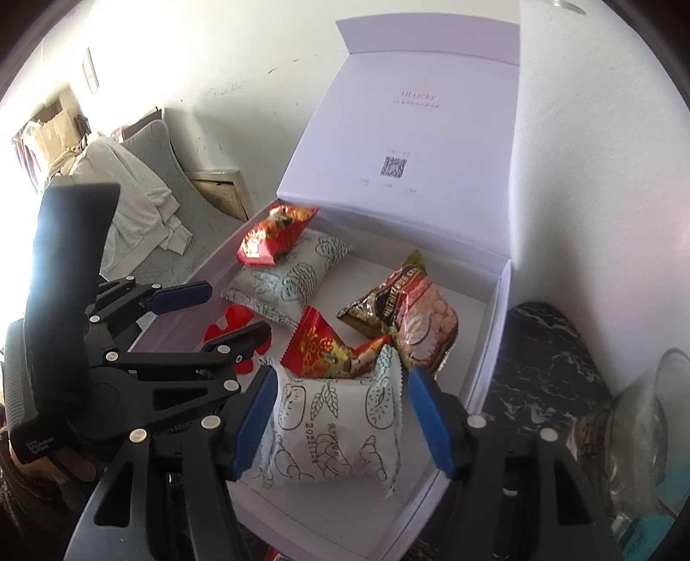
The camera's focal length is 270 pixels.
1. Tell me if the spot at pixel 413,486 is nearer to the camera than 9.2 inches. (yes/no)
yes
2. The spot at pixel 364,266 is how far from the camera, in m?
0.249 metres, roughly.
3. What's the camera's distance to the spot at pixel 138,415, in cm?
Roughly 7.1 centimetres.
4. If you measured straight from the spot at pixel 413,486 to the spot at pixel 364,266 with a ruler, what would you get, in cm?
It comes to 19.1 centimetres.
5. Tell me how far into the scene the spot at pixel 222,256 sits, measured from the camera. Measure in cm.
It's roughly 21.4 centimetres from the lens.
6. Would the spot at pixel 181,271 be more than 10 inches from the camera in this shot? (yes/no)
yes
